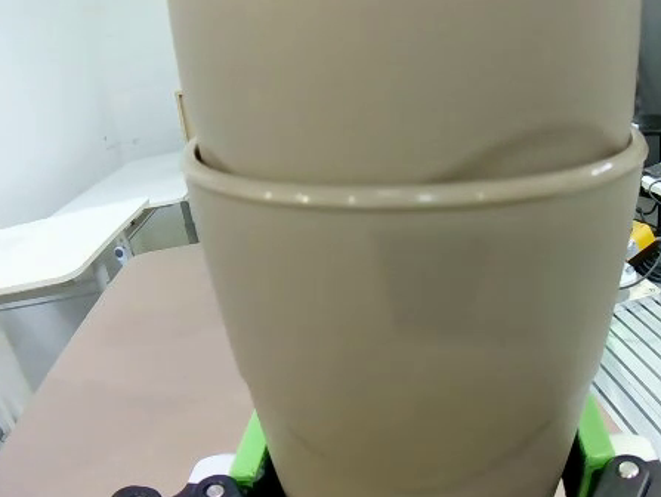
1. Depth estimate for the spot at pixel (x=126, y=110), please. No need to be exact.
3206 millimeters.
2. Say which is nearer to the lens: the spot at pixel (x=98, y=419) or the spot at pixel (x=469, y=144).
The spot at pixel (x=469, y=144).
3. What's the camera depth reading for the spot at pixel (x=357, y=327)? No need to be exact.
65 millimeters.
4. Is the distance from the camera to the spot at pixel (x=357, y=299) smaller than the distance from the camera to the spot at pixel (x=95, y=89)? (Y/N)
Y.
